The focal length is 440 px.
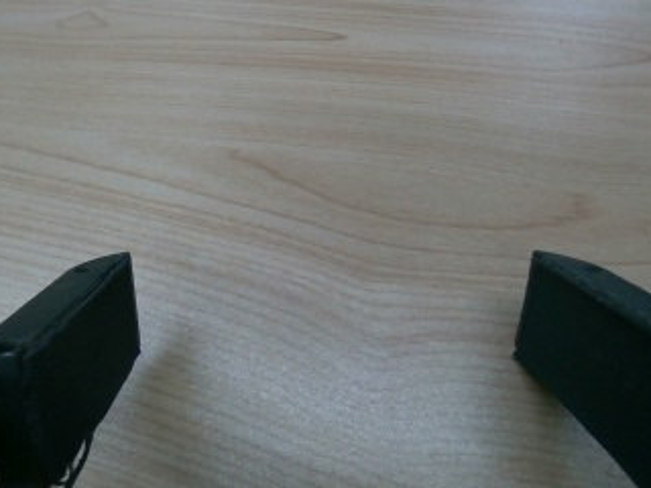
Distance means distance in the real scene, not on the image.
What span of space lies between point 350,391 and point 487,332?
0.034m

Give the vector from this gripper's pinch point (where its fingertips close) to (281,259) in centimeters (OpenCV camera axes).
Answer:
(-1.1, -0.2, 0.1)

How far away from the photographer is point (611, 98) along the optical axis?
140 millimetres

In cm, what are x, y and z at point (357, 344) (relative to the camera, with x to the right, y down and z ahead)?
(0.7, 2.3, 10.3)

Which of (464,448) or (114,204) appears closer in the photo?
(464,448)

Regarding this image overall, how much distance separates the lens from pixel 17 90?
147 millimetres

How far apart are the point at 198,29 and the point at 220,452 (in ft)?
0.472

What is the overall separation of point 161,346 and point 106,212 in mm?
45

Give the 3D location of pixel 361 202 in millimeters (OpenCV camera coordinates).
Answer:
(9, -11, 122)

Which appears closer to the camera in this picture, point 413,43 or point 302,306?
point 302,306

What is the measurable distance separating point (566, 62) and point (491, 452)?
12.3 centimetres

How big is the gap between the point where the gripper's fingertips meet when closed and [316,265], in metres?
0.002

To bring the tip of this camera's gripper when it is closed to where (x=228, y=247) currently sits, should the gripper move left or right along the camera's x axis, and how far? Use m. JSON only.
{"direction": "left", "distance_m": 0.025}

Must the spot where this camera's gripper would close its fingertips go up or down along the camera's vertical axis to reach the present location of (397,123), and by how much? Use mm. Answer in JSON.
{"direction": "up", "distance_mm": 43}

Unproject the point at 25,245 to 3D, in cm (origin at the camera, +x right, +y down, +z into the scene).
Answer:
(-8.4, 0.0, 11.6)

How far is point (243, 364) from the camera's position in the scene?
101 mm

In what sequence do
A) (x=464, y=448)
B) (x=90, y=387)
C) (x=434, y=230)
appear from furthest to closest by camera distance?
(x=434, y=230)
(x=464, y=448)
(x=90, y=387)

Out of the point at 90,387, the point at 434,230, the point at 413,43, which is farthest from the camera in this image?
the point at 413,43

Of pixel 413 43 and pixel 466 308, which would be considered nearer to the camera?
pixel 466 308

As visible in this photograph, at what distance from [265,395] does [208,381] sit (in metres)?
0.014

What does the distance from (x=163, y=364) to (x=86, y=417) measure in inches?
1.38

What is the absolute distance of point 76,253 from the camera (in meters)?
0.115

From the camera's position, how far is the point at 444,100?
14.0 centimetres

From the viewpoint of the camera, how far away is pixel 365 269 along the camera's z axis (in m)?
0.113

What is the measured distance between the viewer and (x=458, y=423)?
95mm

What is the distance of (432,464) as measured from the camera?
91 millimetres

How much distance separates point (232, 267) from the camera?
0.113 meters
